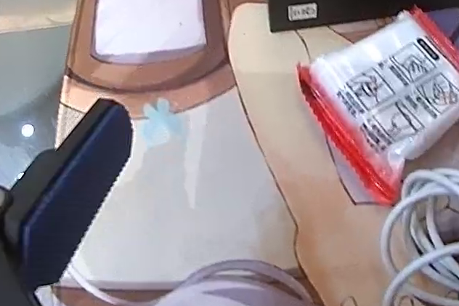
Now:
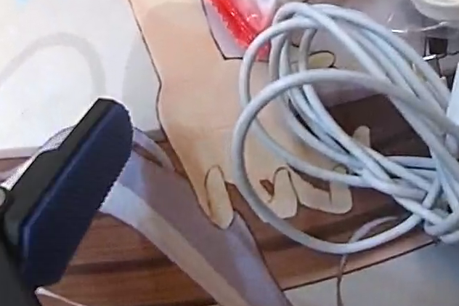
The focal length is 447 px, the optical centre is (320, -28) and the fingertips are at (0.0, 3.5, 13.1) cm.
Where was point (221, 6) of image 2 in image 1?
[353, 161]
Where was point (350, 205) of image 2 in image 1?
out of view
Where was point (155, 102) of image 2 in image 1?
[292, 243]
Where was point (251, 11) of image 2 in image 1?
[383, 167]
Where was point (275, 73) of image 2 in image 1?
[409, 225]
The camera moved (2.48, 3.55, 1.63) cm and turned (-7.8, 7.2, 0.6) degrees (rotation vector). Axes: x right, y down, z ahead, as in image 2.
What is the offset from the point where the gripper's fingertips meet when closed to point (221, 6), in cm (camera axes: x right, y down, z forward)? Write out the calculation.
In image 1: (353, 161)
Lens distortion: too large to triangulate
Depth ≈ 14.0 cm
Right of the camera = (x − centre x) × depth / focal length = (221 − 320) × 14.0 / 447 = -3.1 cm
Down from the camera = (y − centre y) × depth / focal length = (6 − (-28)) × 14.0 / 447 = 1.1 cm
Offset = (right, down, depth) − fingertips = (-3.1, 1.1, 14.0) − (0.0, 3.5, 13.1) = (-3.1, -2.4, 0.9) cm
Is that point where the fingertips would close? no
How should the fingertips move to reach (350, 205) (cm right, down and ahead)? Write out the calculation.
In image 1: out of view, so can't triangulate
Depth ≈ 11.5 cm
Right of the camera ≈ 0.8 cm
Down from the camera ≈ 6.6 cm
Offset = (right, down, depth) − fingertips = (0.8, 6.6, 11.5) − (0.0, 3.5, 13.1) = (0.8, 3.1, -1.6) cm
Is that point where the fingertips would close? no
